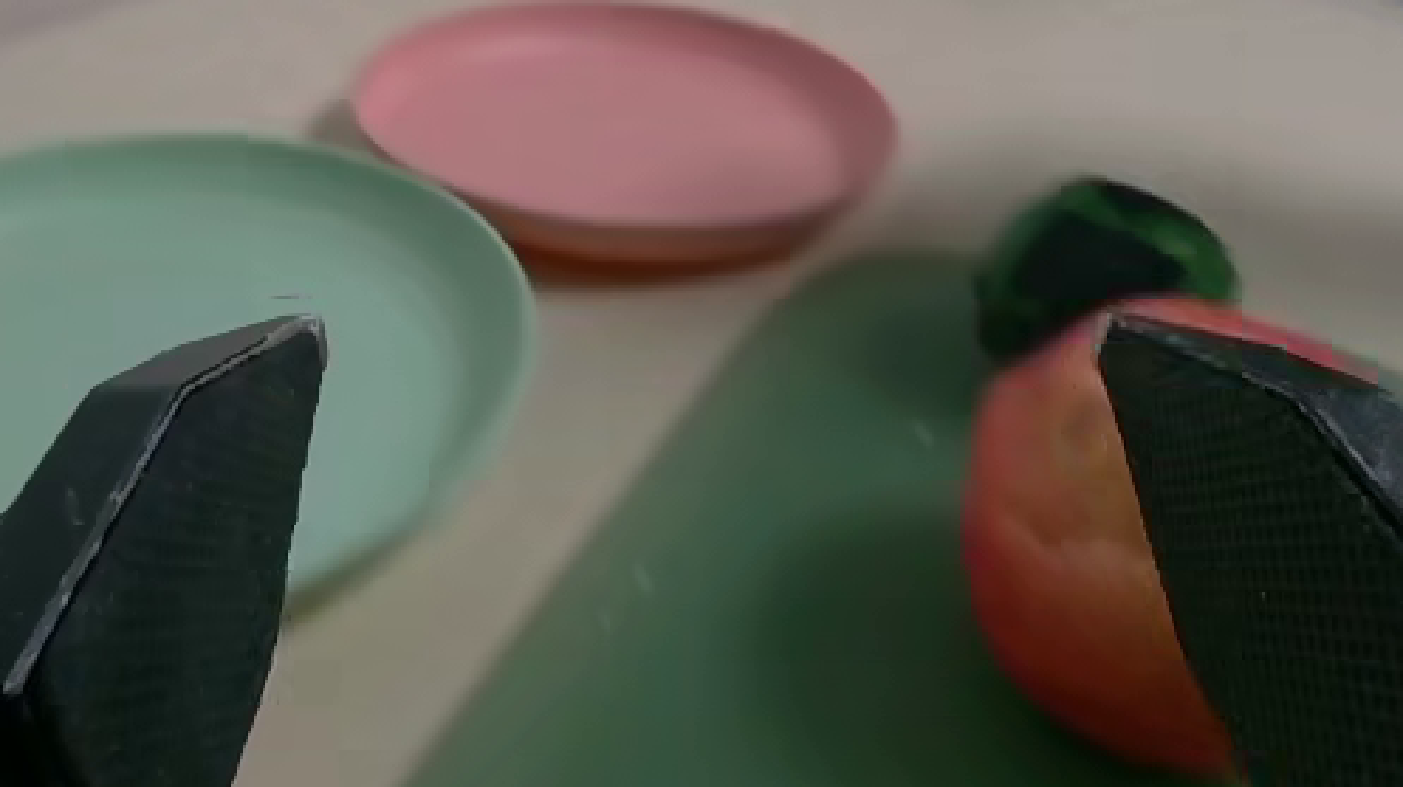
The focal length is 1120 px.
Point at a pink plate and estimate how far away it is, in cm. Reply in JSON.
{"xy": [661, 86], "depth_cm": 43.6}
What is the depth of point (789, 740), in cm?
19.7
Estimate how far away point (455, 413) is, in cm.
25.9
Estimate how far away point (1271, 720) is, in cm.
7.6
